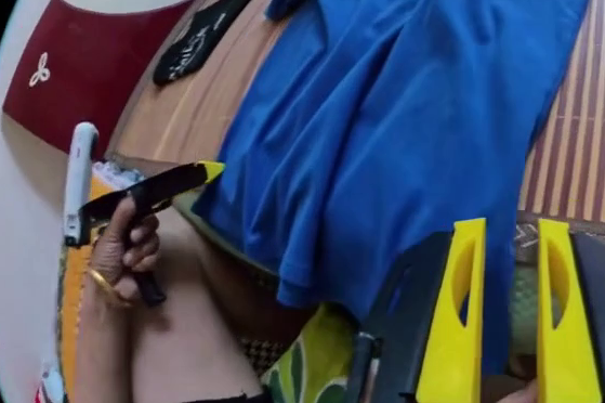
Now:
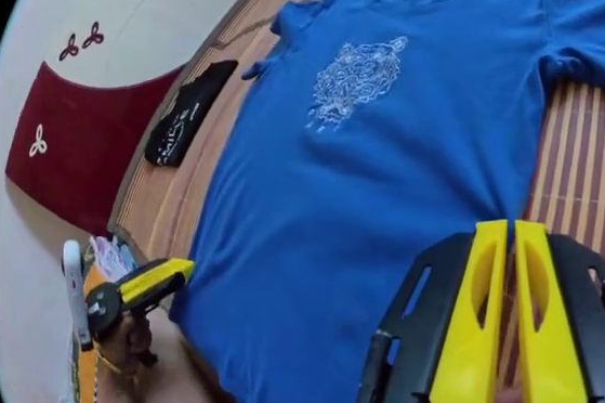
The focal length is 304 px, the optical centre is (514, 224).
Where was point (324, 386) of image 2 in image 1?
[432, 140]
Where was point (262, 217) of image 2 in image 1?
[345, 35]
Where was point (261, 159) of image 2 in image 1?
[338, 2]
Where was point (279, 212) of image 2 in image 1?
[370, 25]
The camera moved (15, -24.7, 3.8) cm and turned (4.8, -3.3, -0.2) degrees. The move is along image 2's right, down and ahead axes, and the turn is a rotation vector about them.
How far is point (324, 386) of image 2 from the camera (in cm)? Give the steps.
Match in image 1: (432, 140)
Lens distortion: too large to triangulate
Depth by eye ≈ 28.1 cm
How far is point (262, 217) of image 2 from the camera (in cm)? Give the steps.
Match in image 1: (345, 35)
Lens distortion: too large to triangulate
Depth by eye ≈ 37.3 cm
